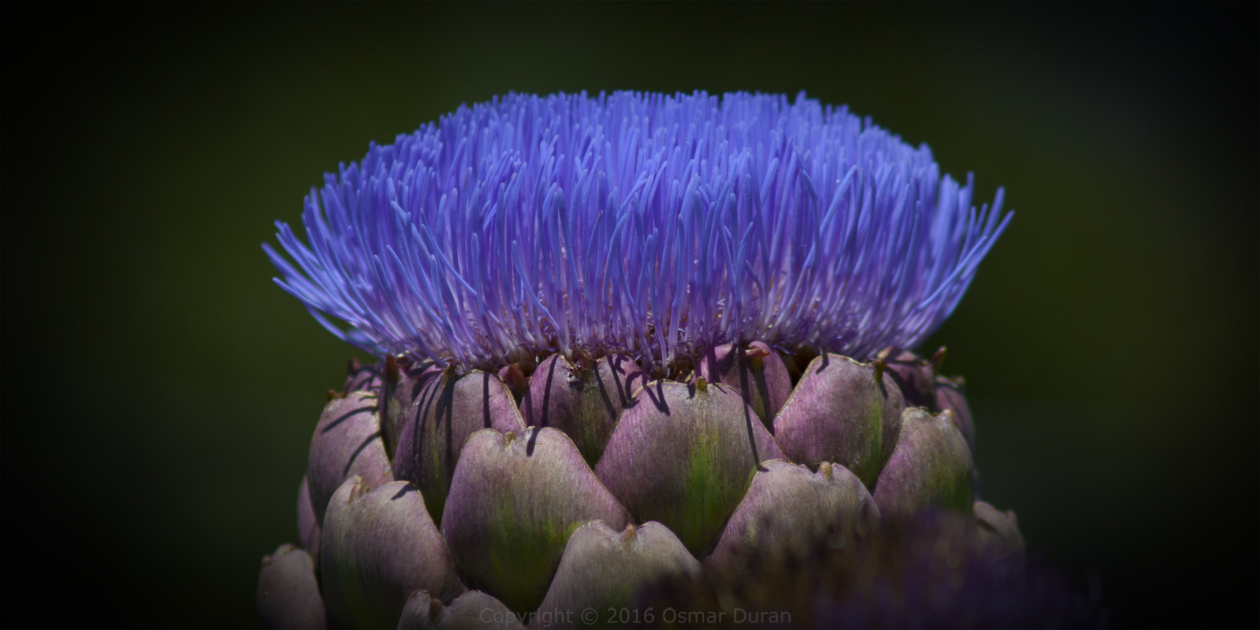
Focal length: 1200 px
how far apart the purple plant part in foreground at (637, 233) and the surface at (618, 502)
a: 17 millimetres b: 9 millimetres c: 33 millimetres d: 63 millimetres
c
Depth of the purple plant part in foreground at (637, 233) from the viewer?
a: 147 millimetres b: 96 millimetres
a
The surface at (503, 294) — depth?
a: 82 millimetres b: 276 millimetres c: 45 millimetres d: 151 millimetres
d
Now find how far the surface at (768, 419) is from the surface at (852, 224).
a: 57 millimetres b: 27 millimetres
b
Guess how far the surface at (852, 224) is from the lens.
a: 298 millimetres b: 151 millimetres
b
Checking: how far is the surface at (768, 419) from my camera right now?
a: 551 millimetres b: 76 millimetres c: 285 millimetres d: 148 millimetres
d
